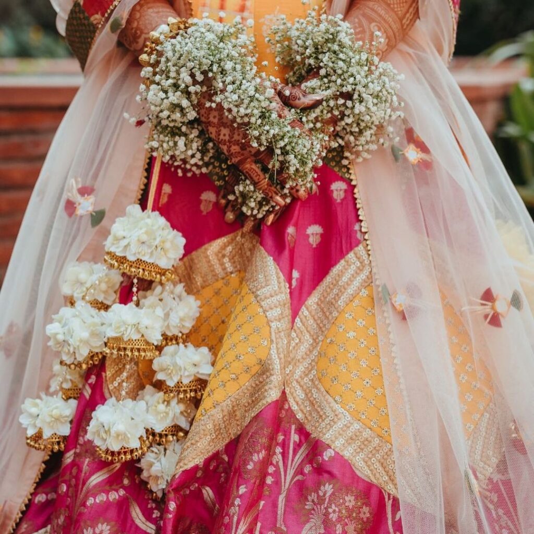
1. Camera distance of the gold bangle at (156,38)?
around 1.41 m
2. Find the depth of pixel (199,139).
around 1.44 m
3. Tell me how far it is between pixel (458,249) and pixel (187,239).
around 0.33 m
4. What distance separates pixel (458,249) from the camera?
around 1.43 m
5. From the camera, how far is pixel (378,9)?
around 1.46 m
